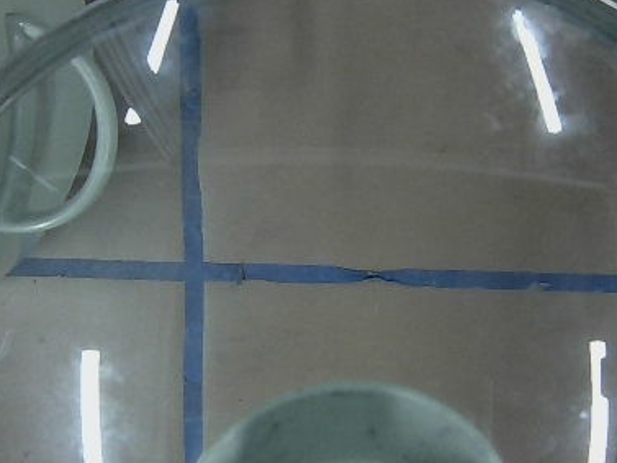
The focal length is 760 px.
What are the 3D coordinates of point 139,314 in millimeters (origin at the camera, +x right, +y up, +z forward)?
(-88, -44, 396)

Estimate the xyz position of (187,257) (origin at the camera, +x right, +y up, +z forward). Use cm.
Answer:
(-6.2, -1.3, 38.9)

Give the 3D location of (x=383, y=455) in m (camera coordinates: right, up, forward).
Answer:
(0.014, -0.043, 0.143)

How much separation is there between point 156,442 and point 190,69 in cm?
19.9

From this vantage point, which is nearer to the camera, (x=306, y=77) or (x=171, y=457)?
(x=306, y=77)

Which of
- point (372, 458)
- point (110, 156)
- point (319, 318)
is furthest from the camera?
point (319, 318)

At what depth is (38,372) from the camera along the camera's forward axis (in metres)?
0.397

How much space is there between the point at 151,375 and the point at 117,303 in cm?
4.3

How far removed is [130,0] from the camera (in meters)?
0.174

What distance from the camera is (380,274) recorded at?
0.392 meters

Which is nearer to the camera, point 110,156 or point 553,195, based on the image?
point 110,156

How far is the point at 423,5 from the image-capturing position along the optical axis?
0.355 m

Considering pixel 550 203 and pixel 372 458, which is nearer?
pixel 372 458

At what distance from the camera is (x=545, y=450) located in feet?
1.360

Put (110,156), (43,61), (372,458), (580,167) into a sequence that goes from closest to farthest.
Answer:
(372,458) < (43,61) < (110,156) < (580,167)

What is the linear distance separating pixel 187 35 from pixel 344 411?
10.10 inches

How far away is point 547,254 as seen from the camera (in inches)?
15.35

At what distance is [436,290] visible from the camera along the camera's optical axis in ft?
1.292

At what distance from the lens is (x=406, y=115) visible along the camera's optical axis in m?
0.372

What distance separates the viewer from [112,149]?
26.0 cm

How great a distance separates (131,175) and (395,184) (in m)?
0.131

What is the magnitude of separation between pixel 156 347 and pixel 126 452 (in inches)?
2.37

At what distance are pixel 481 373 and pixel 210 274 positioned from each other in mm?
153
